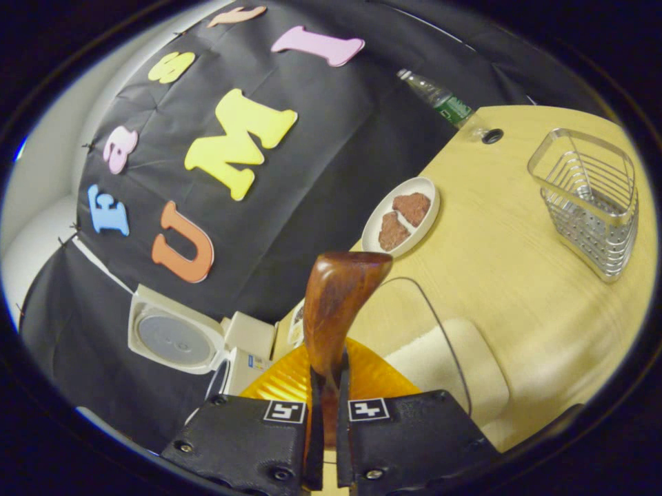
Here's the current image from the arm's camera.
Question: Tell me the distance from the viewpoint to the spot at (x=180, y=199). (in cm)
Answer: About 65.4cm.

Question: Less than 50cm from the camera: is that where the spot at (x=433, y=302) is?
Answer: Yes.

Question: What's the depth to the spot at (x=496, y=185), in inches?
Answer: About 10.0in.

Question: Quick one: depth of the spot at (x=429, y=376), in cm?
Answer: About 18.3cm.

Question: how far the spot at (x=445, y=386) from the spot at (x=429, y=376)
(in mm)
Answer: About 28mm.

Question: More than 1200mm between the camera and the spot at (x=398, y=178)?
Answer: No.

